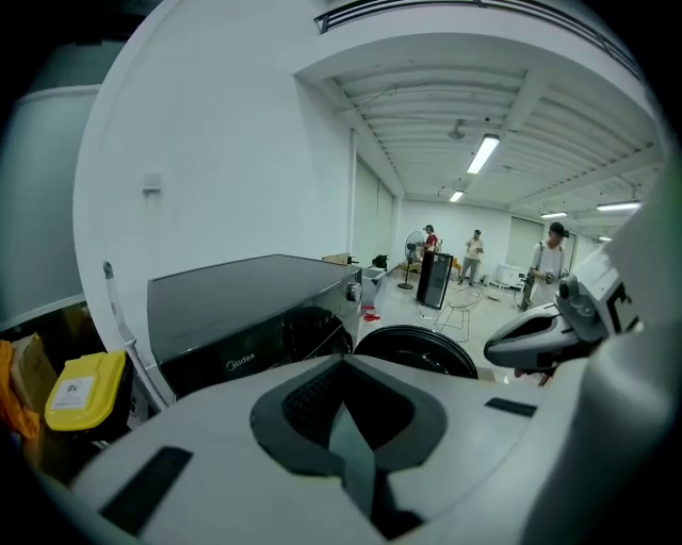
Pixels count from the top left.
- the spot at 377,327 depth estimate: 1153 mm
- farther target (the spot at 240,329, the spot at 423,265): the spot at 423,265
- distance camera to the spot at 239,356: 201 mm
